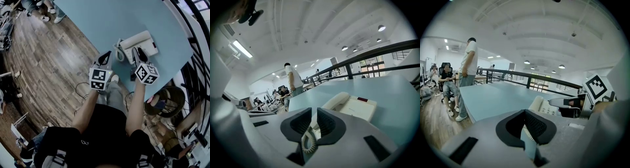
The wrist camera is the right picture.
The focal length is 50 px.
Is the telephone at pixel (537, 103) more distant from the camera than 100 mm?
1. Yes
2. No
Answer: 1. Yes
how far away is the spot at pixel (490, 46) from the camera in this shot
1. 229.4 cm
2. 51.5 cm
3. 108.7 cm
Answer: 1. 229.4 cm
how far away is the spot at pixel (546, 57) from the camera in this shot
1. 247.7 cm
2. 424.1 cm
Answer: 2. 424.1 cm
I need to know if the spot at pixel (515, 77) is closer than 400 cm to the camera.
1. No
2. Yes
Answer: 1. No
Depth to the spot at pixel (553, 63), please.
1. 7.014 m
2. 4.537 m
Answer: 2. 4.537 m
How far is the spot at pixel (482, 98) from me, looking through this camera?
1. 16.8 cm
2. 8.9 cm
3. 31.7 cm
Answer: 3. 31.7 cm
